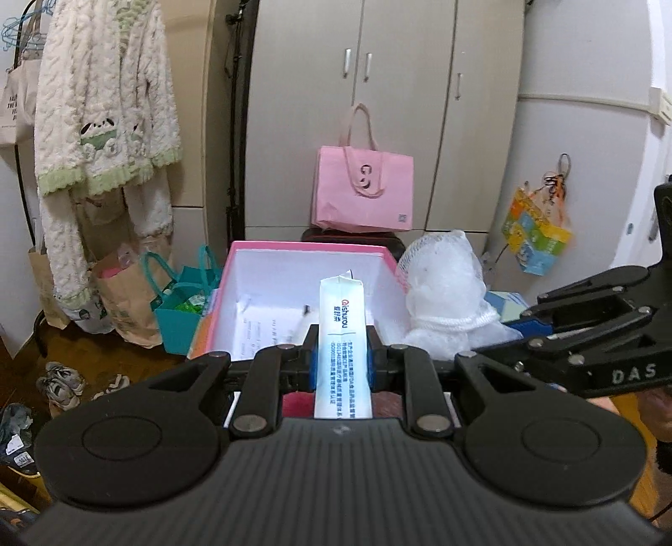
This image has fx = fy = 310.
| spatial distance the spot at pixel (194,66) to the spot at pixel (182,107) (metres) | 0.16 |
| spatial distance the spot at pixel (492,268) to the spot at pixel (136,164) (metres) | 1.41 |
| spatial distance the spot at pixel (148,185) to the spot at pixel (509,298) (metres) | 1.13 |
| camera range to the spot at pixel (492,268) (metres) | 1.28 |
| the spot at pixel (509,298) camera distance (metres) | 0.55 |
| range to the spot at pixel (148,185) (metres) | 0.94 |
